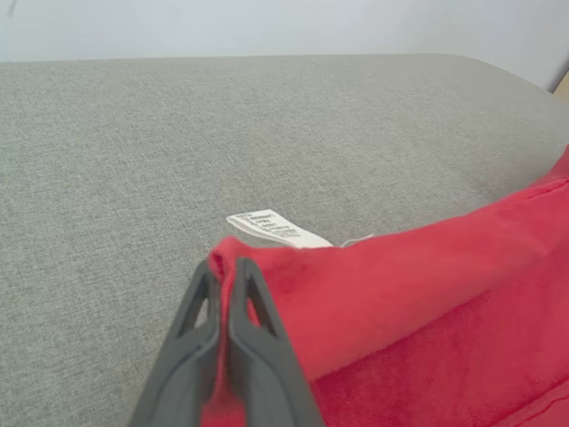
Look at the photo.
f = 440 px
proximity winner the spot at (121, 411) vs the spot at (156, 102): The spot at (121, 411).
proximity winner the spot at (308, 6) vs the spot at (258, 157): The spot at (258, 157).
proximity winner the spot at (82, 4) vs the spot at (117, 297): The spot at (117, 297).
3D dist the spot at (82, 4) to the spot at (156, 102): 22.6 cm.
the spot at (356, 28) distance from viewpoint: 68.4 cm.
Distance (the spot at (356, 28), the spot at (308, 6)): 10.3 cm.
